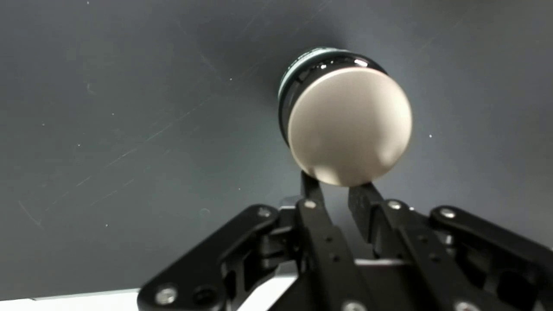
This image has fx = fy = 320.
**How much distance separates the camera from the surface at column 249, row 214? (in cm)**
11.9 cm

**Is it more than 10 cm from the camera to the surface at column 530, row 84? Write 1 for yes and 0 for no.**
1

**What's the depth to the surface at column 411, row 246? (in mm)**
94 mm

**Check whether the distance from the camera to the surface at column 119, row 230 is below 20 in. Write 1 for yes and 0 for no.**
1

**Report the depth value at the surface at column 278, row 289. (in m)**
0.318 m

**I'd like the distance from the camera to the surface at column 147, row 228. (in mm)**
296 mm

